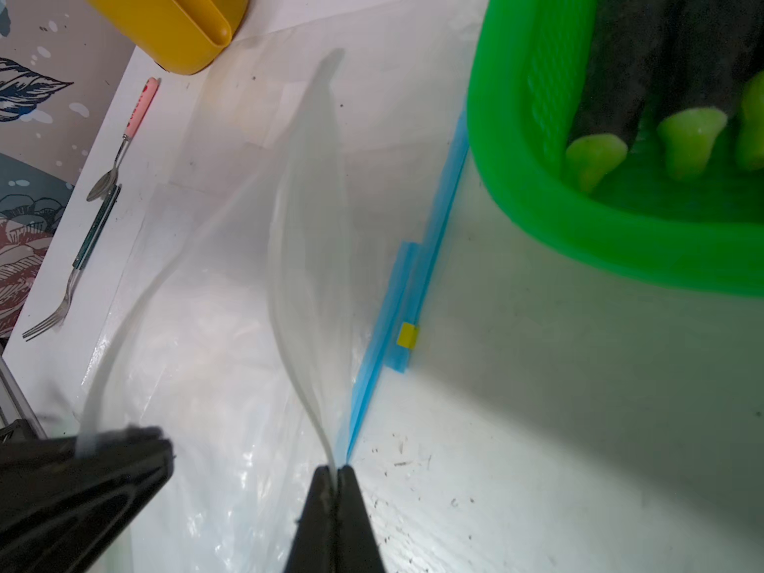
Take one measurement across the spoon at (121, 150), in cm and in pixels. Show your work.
Real span ≈ 17.1 cm
Endpoints: (98, 197), (158, 80)
Span in the image = √((158 - 98)² + (197 - 80)²) = 131 px
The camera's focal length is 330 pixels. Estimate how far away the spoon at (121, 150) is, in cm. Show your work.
Distance = focal length × real span / span in the image = 330 × 17.1 / 131 = 43.1 cm
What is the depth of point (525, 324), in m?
0.183
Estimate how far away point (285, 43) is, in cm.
34.2
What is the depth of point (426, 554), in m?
0.181
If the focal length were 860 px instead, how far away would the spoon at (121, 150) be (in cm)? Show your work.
Distance = focal length × real span / span in the image = 860 × 17.1 / 131 = 112.3 cm
